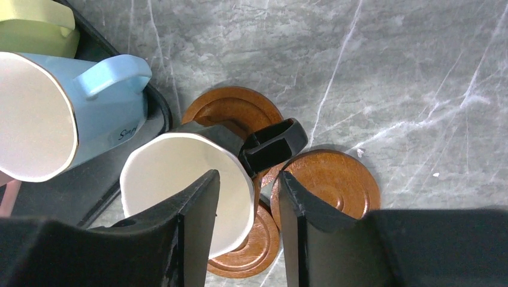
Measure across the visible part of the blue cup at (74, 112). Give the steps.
Actual size ≈ 7.6 cm
Edge pixels: (73, 166), (76, 59)
Size in the image = √((76 − 73)² + (166 − 59)²) = 107 px
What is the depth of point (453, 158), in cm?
24.6
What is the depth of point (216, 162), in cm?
16.2
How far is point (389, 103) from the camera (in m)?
0.240
